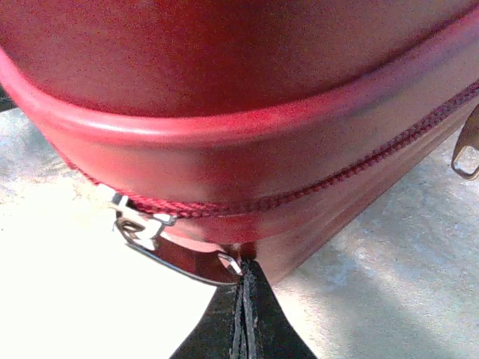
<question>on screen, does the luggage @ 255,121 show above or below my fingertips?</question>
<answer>above</answer>
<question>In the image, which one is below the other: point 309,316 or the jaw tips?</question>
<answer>point 309,316</answer>
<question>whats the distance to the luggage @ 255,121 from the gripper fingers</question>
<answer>2.5 inches</answer>
